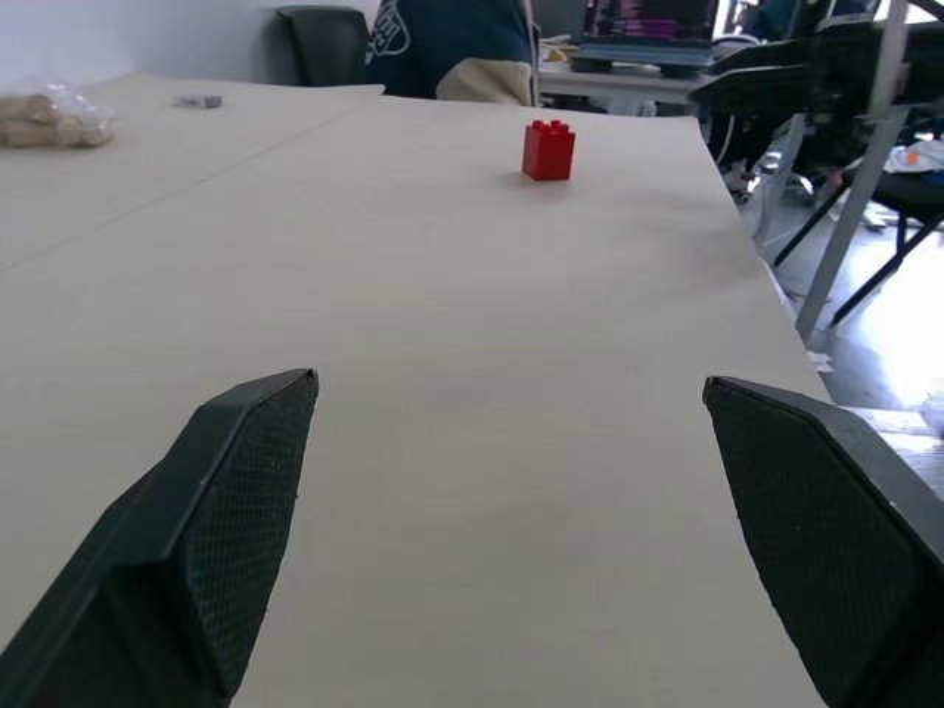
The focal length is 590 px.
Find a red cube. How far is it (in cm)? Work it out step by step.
Location: (549, 140)
Edges: (546, 180), (551, 121)
Size in pixels = √((551 - 546)² + (180 - 121)²) = 59 px
Real size ≈ 4.5 cm
Depth = focal length · real size / size in pixels = 590 · 4.5 / 59 = 45.0 cm
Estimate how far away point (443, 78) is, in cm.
93.9
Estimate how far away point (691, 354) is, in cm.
24.7
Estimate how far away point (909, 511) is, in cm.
6.0
